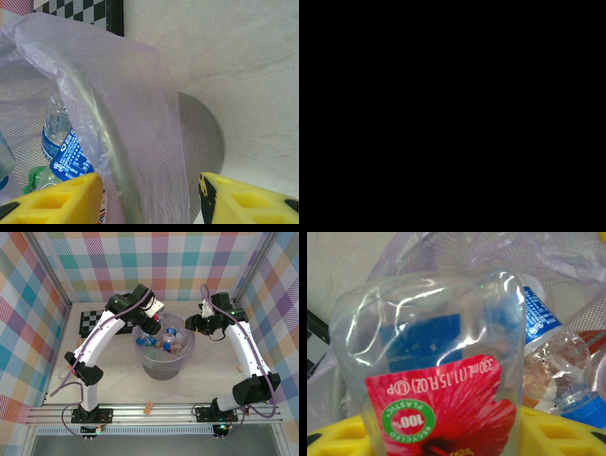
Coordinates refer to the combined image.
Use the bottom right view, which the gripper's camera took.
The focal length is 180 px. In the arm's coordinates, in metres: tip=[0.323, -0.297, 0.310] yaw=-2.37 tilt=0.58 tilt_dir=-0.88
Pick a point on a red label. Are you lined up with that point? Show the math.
Red label: pixel (442, 372)
Where the gripper would land: (455, 414)
Error right in the image ≈ -0.006 m
Error up in the image ≈ 0.023 m
Image right, in the arm's axes = (cos(yaw), sin(yaw)) = (cos(-2.37), sin(-2.37)) = (-0.717, -0.697)
Image up, in the arm's axes = (-sin(yaw), cos(yaw)) = (0.697, -0.717)
Move = error right × image right + error up × image up = -0.006 × (-0.717, -0.697) + 0.023 × (0.697, -0.717) = (0.020, -0.012) m
Goal = tip + move = (0.323, -0.297) + (0.020, -0.012) = (0.343, -0.309) m
Distance to move = √(0.020² + (-0.012)²) = 0.023 m
Lined up (within 0.02 m)? 0.023 ≥ 0.02, so no
